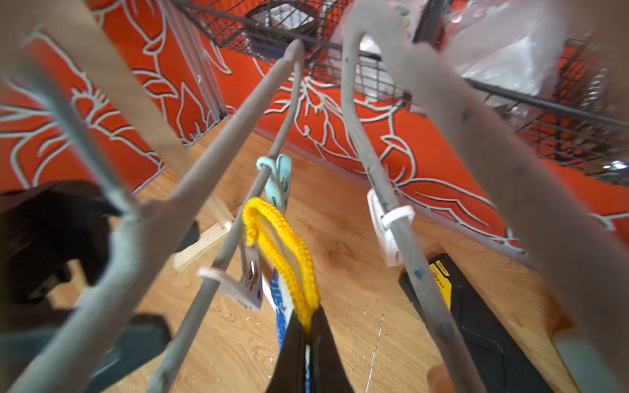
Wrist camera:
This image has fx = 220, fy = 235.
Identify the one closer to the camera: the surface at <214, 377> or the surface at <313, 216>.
surface at <214, 377>
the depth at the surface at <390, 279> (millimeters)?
364
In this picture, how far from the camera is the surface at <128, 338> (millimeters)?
82
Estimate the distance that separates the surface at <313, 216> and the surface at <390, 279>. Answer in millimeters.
170
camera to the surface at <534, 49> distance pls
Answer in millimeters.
121
